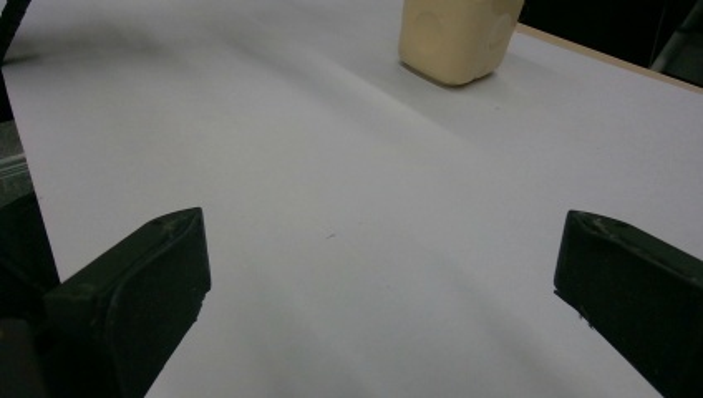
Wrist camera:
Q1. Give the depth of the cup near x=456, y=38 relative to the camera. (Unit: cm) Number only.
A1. 29.1

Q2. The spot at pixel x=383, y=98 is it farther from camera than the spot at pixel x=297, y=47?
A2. nope

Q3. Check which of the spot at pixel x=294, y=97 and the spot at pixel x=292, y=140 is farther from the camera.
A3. spot at pixel x=294, y=97

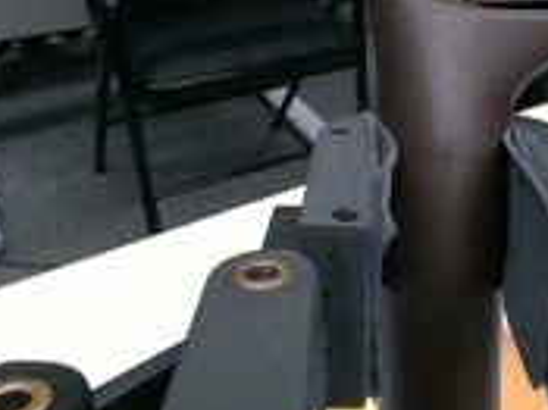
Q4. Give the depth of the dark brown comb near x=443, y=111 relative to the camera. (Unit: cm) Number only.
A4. 9.6

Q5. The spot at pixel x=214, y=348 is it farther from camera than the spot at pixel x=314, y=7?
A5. nope

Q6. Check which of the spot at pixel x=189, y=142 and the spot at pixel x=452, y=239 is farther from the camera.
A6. spot at pixel x=189, y=142

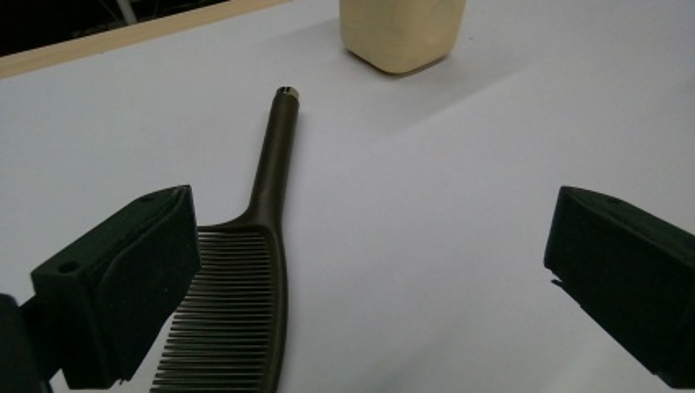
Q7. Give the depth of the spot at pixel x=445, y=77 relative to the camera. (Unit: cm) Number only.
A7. 29.3

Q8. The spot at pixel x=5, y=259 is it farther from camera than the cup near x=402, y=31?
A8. nope

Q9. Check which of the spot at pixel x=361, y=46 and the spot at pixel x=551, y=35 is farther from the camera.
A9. spot at pixel x=551, y=35

